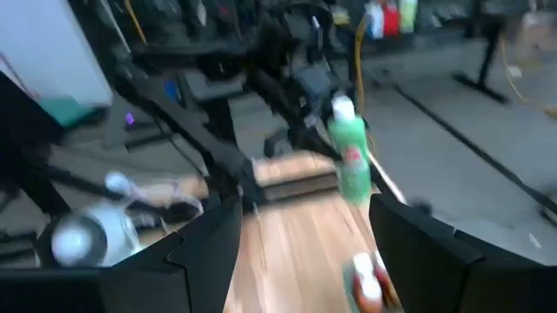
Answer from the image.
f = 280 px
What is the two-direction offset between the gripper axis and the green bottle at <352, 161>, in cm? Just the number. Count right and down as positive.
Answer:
(8.7, 9.6)
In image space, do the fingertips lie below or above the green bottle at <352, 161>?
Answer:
below
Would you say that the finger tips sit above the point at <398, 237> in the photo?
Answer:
yes
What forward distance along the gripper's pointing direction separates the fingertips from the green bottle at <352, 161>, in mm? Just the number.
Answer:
287
